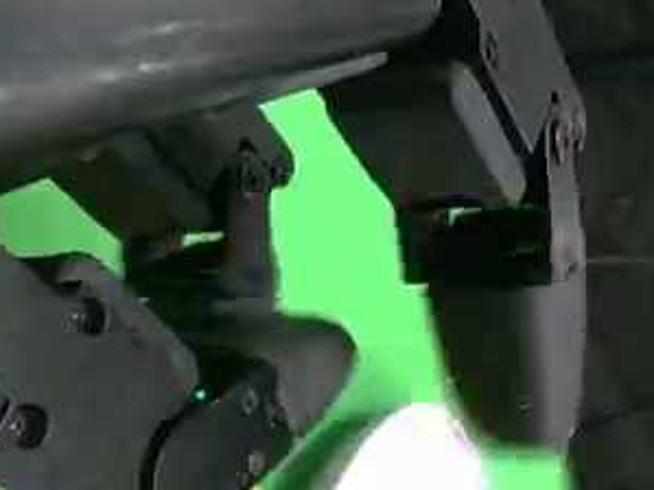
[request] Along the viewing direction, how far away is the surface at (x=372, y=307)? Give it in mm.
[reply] It's roughly 368 millimeters from the lens.
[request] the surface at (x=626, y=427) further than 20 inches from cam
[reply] Yep
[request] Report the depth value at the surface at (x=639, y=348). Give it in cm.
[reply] Approximately 101.0 centimeters.
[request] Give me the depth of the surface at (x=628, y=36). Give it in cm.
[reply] 89.6 centimeters from the camera.
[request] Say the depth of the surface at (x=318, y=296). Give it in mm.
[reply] It's roughly 328 millimeters from the lens.
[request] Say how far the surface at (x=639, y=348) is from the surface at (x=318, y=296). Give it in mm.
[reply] Around 789 millimeters.
